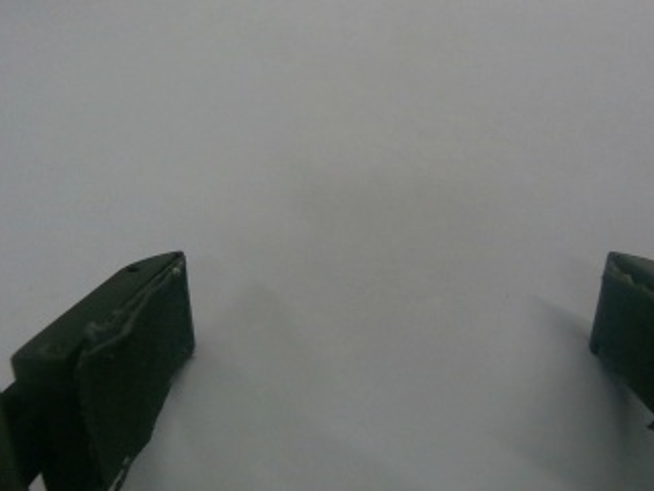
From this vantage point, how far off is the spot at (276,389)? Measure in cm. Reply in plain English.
That's 9.6 cm.
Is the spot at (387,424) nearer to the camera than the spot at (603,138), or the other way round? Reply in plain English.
The spot at (387,424) is in front.
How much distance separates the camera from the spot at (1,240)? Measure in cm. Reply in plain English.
Roughly 12.5 cm from the viewpoint.
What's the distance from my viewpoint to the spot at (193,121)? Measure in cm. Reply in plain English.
It's roughly 15.1 cm from the lens.
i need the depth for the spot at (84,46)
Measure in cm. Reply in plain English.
I'd say 18.3 cm.
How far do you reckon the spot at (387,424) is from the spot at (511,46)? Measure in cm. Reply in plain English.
About 15.3 cm, straight-line.
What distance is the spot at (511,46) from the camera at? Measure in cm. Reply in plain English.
17.0 cm from the camera.
